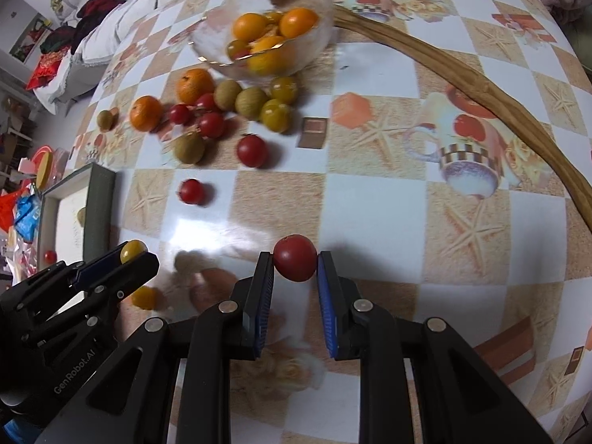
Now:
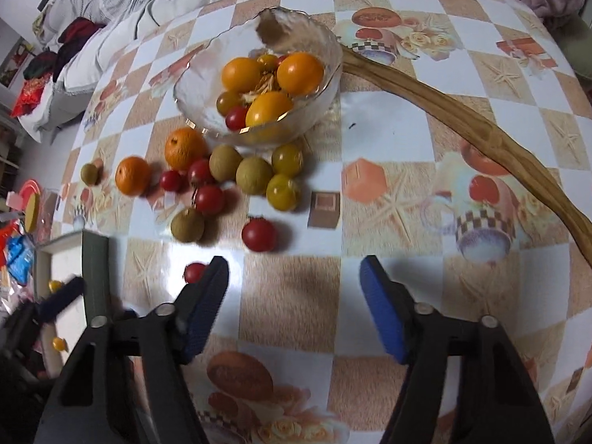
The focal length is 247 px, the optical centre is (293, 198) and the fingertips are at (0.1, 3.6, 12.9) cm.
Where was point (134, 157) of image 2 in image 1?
[149, 96]
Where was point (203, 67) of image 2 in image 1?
[216, 21]
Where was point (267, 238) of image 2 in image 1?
[257, 152]
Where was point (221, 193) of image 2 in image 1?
[223, 121]
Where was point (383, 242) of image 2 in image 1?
[365, 162]
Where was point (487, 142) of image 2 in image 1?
[472, 86]
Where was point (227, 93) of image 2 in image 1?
[237, 41]
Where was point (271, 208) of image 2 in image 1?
[265, 130]
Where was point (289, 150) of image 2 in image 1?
[284, 80]
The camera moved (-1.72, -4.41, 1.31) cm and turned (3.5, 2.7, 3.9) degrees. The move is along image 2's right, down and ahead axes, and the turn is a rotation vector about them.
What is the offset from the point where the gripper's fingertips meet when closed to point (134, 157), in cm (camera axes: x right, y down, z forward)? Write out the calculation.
Same point in image 1: (149, 96)
Lens distortion: too large to triangulate
Depth by eye ≈ 19.2 cm
Right of the camera ≈ -14.8 cm
Down from the camera ≈ -3.8 cm
From the fingertips = (right, down, depth) - fingertips = (-14.8, -3.8, 19.2) - (0.1, 3.6, 12.9) = (-14.9, -7.4, 6.3) cm
Would closing now pinch that exact spot? no
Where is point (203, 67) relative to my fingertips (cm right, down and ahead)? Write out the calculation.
Same point in image 1: (216, 21)
Lens distortion: too large to triangulate
Depth by eye ≈ 18.1 cm
Right of the camera ≈ -7.8 cm
Down from the camera ≈ -11.3 cm
From the fingertips = (right, down, depth) - fingertips = (-7.8, -11.3, 18.1) - (0.1, 3.6, 12.9) = (-7.9, -14.9, 5.2) cm
Would closing now pinch that exact spot? no
